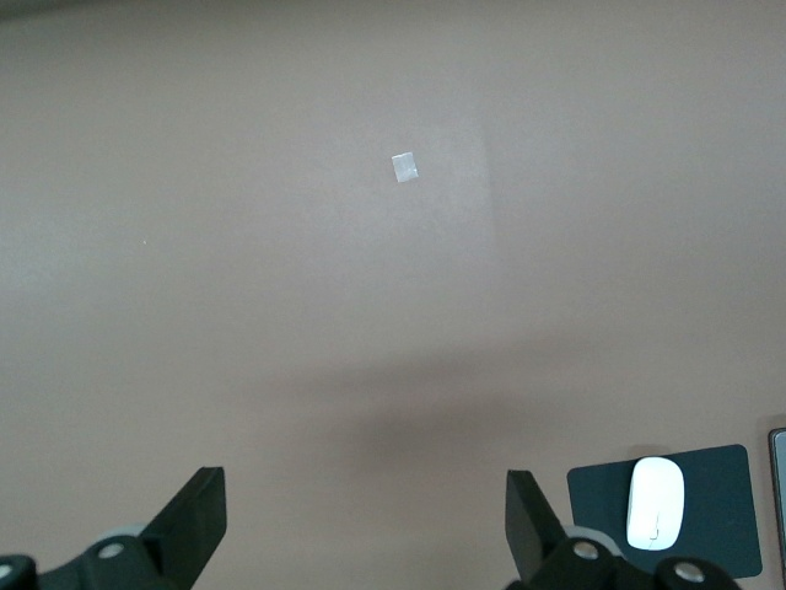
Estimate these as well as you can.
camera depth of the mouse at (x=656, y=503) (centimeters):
53.3
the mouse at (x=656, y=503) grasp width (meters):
0.061
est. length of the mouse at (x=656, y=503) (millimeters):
107
